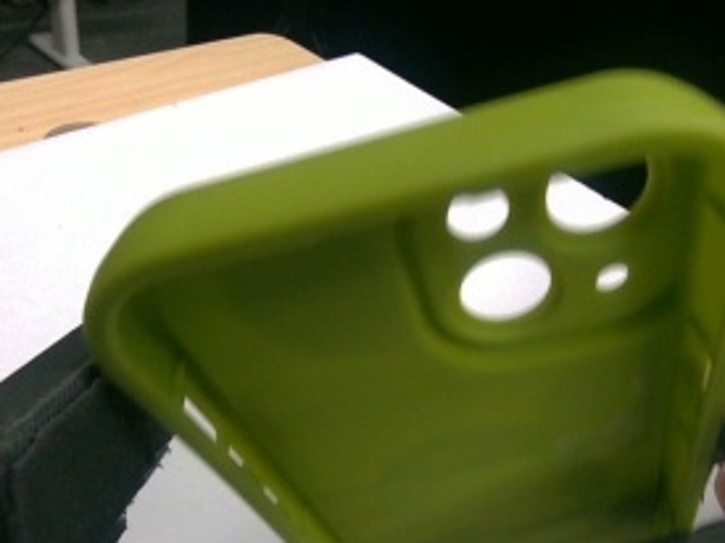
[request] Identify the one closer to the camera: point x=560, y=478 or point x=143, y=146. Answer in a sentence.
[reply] That's point x=560, y=478.
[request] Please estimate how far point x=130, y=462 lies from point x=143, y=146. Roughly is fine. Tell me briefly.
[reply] Around 301 mm.
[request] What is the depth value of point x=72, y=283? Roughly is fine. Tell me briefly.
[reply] Around 260 mm.
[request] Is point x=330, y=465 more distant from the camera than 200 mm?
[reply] no
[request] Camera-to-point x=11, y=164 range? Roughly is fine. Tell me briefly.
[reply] 308 mm from the camera.
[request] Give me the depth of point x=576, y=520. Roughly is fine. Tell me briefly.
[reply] Estimated at 111 mm.
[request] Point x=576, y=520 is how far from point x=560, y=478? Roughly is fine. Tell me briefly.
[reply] ~20 mm
